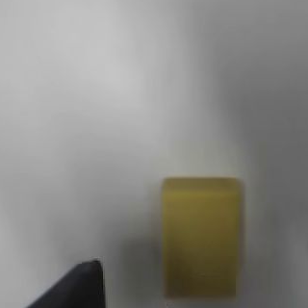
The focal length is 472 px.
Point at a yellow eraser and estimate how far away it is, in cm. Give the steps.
Location: (202, 235)
Opposite edges: (202, 177), (202, 297)
Apparent size = 297 − 177 = 120 px
True size ≈ 3.4 cm
Depth = focal length × true size ÷ apparent size = 472 × 3.4 ÷ 120 = 13.4 cm
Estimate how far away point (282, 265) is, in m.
0.145
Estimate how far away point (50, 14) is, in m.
0.123
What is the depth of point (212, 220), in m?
0.128
